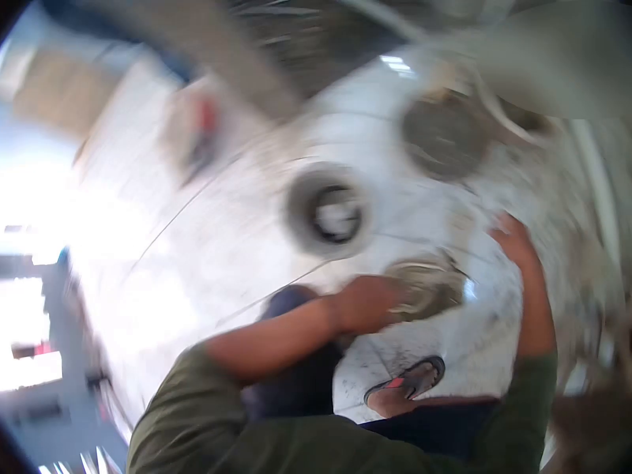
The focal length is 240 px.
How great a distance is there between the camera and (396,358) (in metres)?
0.652

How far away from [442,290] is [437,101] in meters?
0.521

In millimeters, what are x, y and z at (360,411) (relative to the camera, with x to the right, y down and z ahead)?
(151, 617, 685)

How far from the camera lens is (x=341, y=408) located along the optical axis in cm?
69.2

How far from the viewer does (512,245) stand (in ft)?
1.142

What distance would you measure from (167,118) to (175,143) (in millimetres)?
126

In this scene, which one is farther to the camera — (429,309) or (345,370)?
(345,370)

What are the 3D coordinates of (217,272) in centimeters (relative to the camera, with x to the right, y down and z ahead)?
(-37.0, 13.3, 85.4)

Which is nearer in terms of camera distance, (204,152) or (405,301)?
(405,301)

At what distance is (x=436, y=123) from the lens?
53.4cm

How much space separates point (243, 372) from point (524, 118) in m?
0.778

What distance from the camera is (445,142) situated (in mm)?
555

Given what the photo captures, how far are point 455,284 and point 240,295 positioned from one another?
711mm

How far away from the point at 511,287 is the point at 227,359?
0.752m

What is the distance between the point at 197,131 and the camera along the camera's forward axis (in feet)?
2.618

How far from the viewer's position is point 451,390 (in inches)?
23.43

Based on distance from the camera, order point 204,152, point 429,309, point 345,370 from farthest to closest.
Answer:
point 204,152
point 345,370
point 429,309

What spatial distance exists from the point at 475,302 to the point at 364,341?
0.357 metres

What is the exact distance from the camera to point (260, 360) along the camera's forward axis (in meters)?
0.289

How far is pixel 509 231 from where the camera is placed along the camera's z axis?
367 millimetres

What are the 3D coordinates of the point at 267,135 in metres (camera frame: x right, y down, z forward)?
(-0.175, -0.361, 0.803)

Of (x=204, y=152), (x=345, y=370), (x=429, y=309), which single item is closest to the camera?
(x=429, y=309)
